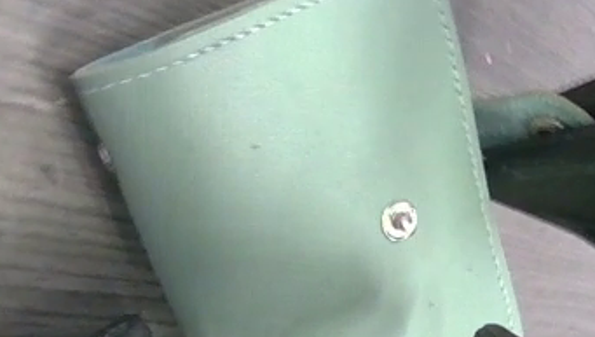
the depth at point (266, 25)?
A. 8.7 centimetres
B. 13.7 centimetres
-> B.
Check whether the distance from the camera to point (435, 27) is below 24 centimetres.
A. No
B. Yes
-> B.
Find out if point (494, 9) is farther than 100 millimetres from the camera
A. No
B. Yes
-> B.
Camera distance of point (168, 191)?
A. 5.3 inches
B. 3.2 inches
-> A.
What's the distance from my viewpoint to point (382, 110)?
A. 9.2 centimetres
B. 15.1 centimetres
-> B.
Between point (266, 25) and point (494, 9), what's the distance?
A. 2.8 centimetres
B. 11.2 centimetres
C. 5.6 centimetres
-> B.
